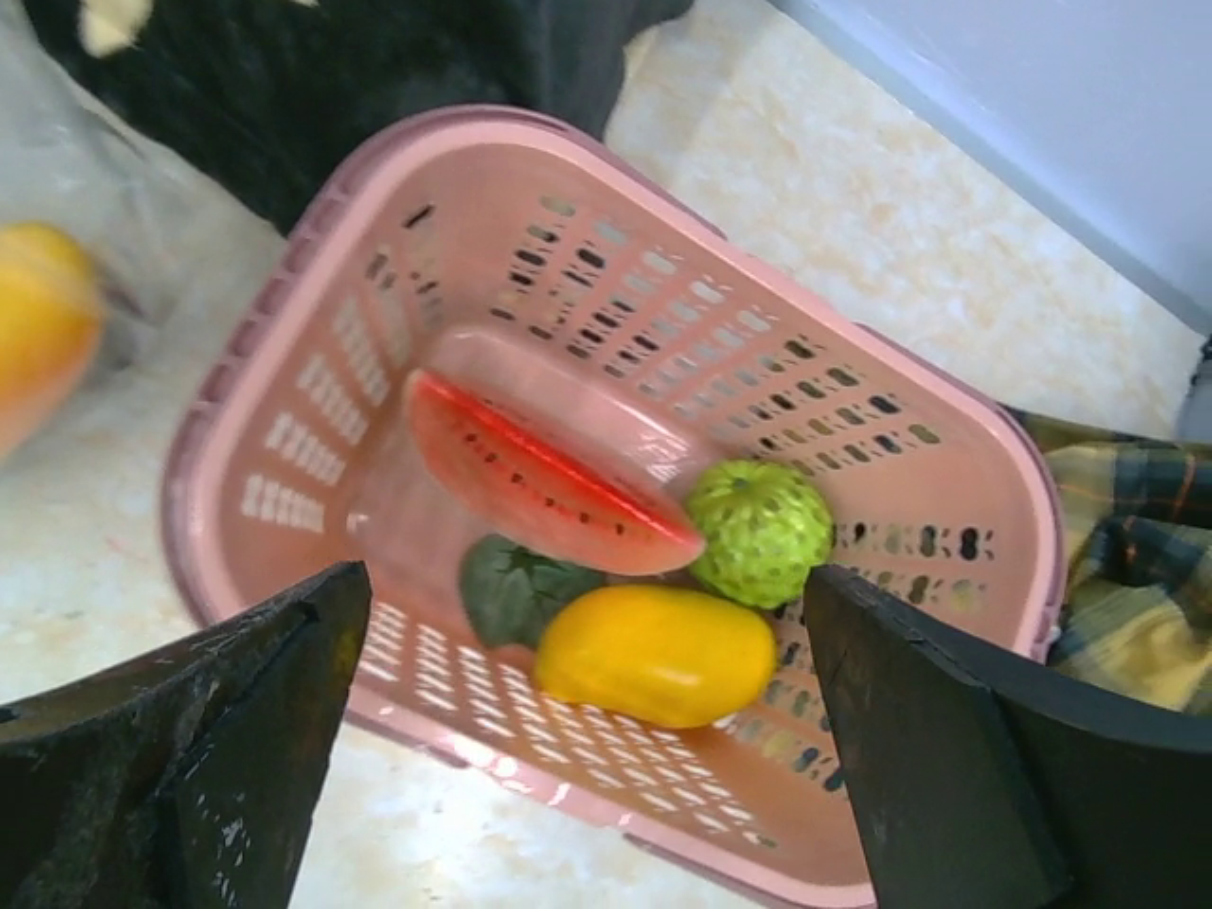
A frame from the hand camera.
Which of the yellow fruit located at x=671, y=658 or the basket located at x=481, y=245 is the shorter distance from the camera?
basket
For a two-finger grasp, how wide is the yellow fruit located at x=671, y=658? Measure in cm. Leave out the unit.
6.6
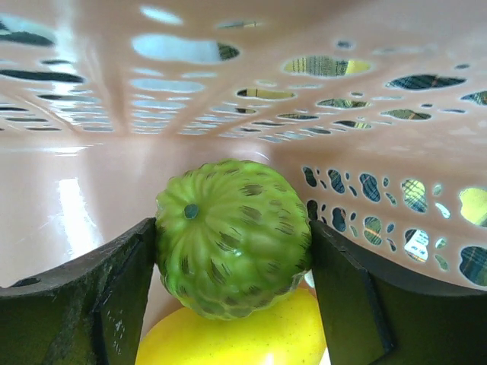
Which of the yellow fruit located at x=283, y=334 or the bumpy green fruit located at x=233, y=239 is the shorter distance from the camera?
bumpy green fruit
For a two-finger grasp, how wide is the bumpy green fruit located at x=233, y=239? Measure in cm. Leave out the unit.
6.6
